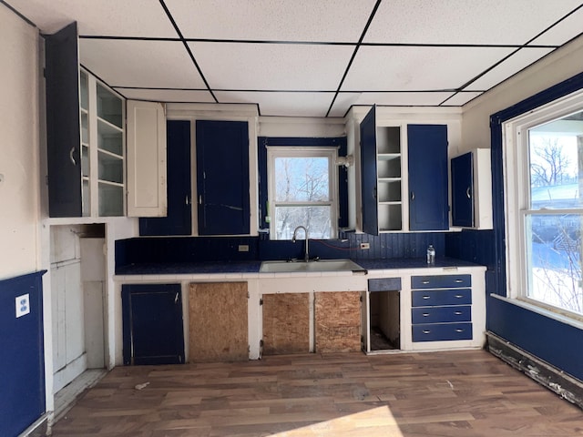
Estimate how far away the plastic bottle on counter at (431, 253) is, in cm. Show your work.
Edge pixels: (431, 244), (431, 264)
Actual span ≈ 21.9 cm
Apparent span = 264 − 244 = 20 px
Focal length ≈ 270 px
Depth = focal length × actual span / apparent span = 270 × 21.9 / 20 = 295.6 cm
